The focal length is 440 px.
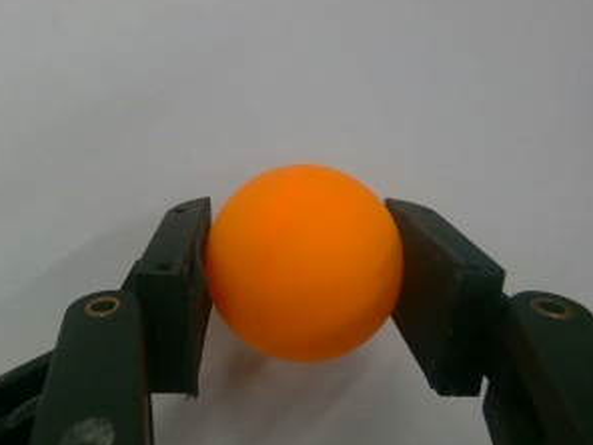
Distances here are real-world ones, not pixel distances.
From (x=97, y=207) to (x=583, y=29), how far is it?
22.4 centimetres

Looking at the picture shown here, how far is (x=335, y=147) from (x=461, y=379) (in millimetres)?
92

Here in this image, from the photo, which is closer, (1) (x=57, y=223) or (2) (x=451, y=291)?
(2) (x=451, y=291)

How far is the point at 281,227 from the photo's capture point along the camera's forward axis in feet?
0.244

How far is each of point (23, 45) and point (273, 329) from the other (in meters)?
0.144

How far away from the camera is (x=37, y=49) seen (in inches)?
5.79

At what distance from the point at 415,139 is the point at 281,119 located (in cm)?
4.9

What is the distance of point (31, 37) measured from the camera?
149 millimetres

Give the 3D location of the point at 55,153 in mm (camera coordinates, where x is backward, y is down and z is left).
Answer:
(-130, -22, 76)

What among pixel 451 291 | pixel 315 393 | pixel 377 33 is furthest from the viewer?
pixel 377 33

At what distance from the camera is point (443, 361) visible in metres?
0.078

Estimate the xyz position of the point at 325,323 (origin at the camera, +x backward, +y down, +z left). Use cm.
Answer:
(-7.4, 1.7, -0.5)

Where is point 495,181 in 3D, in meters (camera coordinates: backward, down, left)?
(-0.160, -0.014, -0.069)

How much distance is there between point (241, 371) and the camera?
112 millimetres

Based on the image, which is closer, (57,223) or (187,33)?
(57,223)

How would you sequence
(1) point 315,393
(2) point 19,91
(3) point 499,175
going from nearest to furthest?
(1) point 315,393
(2) point 19,91
(3) point 499,175

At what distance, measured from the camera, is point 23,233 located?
116 mm

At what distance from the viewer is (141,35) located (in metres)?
0.159

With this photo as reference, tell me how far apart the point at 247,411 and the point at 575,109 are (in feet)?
0.568

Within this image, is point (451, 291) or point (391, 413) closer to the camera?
point (451, 291)

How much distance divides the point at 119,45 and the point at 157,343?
0.127m

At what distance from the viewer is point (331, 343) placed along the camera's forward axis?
7.6cm

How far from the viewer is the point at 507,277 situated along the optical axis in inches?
5.61
